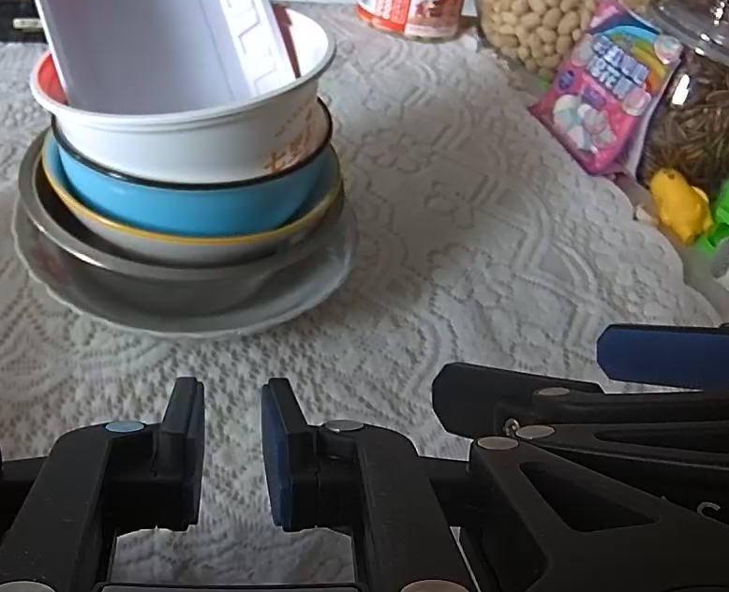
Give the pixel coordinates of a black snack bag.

Black snack bag not visible.

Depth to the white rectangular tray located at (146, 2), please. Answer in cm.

33.6

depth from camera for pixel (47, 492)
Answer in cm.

7.7

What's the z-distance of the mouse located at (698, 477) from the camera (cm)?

No mouse in this image.

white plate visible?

Yes.

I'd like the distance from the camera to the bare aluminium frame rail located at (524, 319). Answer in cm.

Bare aluminium frame rail not visible.

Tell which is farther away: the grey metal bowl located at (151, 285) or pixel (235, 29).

pixel (235, 29)

